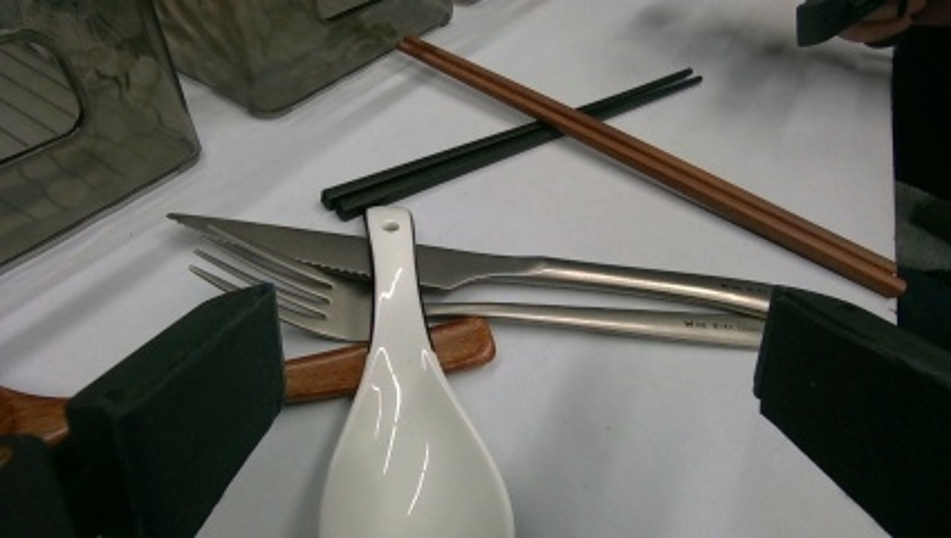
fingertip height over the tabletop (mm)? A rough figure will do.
approximately 45mm
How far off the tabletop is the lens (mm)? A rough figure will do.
approximately 135mm
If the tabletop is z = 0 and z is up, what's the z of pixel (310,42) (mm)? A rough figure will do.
approximately 27mm
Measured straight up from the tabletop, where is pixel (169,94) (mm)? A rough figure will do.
approximately 31mm
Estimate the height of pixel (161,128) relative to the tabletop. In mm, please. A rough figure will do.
approximately 21mm
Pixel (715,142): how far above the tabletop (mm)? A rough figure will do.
approximately 0mm
